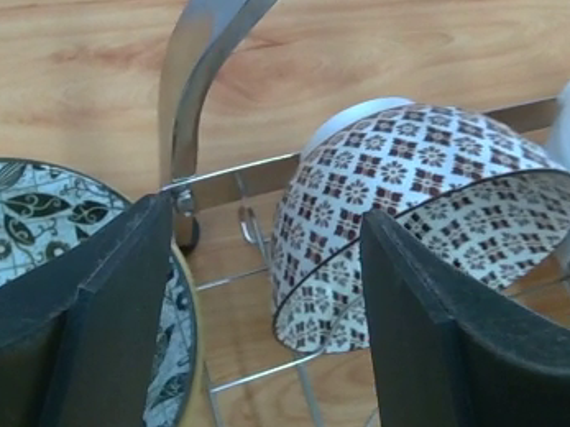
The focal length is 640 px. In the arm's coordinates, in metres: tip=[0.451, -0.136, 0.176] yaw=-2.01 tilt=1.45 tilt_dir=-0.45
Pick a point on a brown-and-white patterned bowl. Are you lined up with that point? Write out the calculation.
Brown-and-white patterned bowl: pixel (442, 151)
Going straight down, the gripper lands at: (226, 375)
Offset right in the picture ≈ 0.053 m
Offset up in the picture ≈ 0.033 m
Picture right, in the arm's axes = (cos(yaw), sin(yaw)) = (cos(-2.01), sin(-2.01)) = (-0.425, -0.905)
Picture up, in the arm's axes = (-sin(yaw), cos(yaw)) = (0.905, -0.425)
Move = offset right × picture right + offset up × picture up = 0.053 × (-0.425, -0.905) + 0.033 × (0.905, -0.425) = (0.007, -0.062) m
Target = tip + move = (0.451, -0.136) + (0.007, -0.062) = (0.458, -0.198) m
Length of the move = √(0.007² + (-0.062)²) = 0.062 m
Lined up (within 0.02 m)? 0.062 ≥ 0.02, so no
